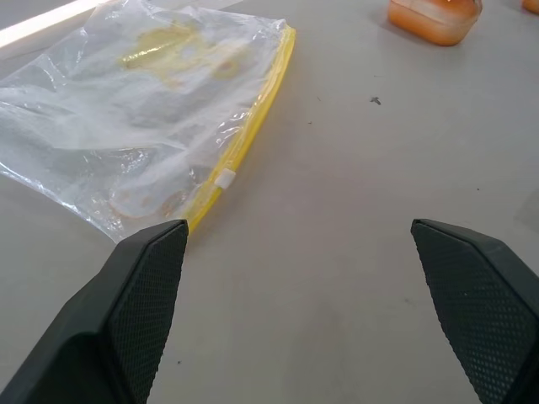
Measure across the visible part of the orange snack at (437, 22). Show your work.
Actual size ≈ 6.3 cm
Opposite edges: (392, 22), (474, 22)
Apparent size = 474 - 392 = 82 px
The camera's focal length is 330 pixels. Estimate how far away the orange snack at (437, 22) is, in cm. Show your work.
Distance = focal length * actual size / apparent size = 330 * 6.3 / 82 = 25.4 cm
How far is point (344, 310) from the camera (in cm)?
12.8
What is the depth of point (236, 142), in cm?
19.2
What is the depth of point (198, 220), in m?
0.159
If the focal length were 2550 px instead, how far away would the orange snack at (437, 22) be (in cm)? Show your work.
Distance = focal length * actual size / apparent size = 2550 * 6.3 / 82 = 195.9 cm
